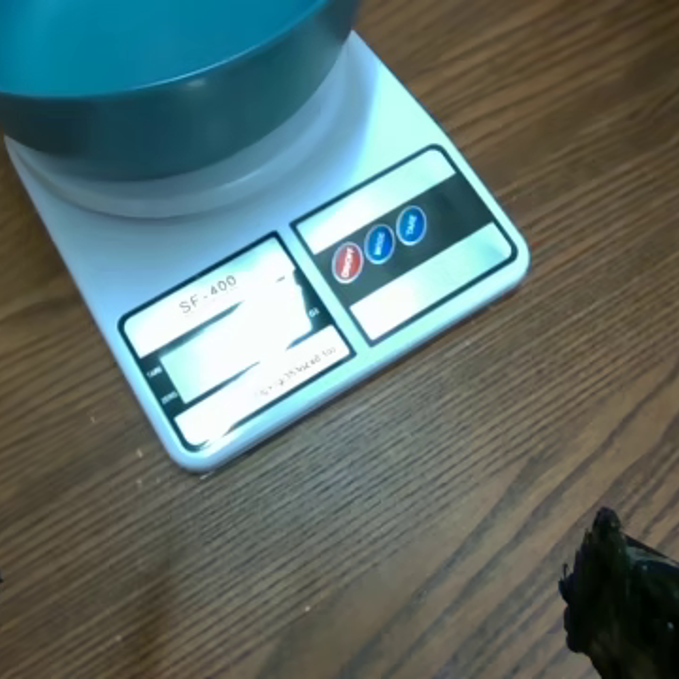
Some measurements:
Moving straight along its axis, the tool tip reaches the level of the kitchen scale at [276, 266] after 14.3 centimeters.
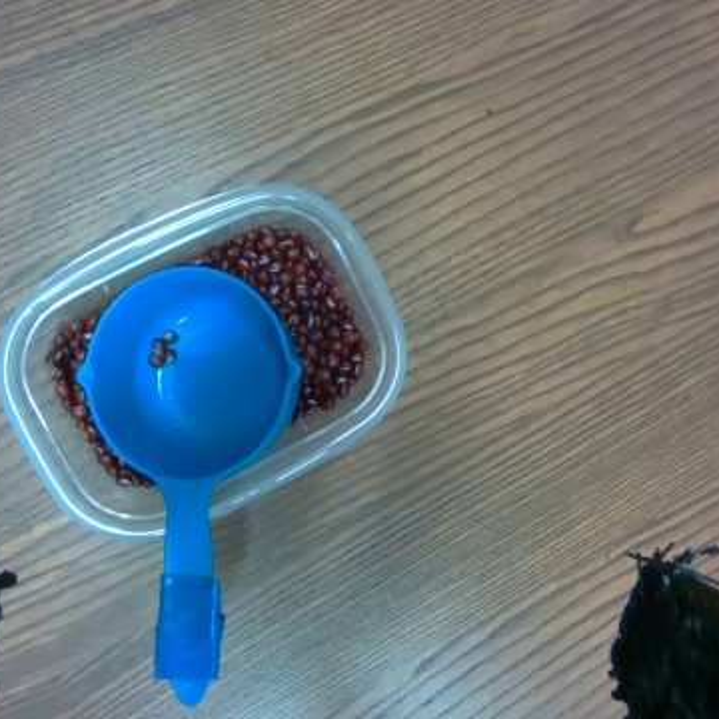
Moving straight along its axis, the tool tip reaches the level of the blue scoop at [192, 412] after 17.5 centimeters.
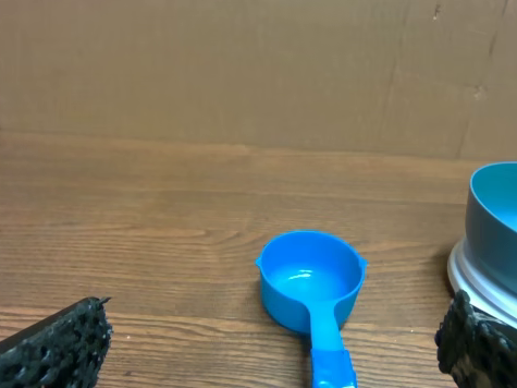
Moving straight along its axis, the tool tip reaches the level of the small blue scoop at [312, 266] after 20.3 centimeters.
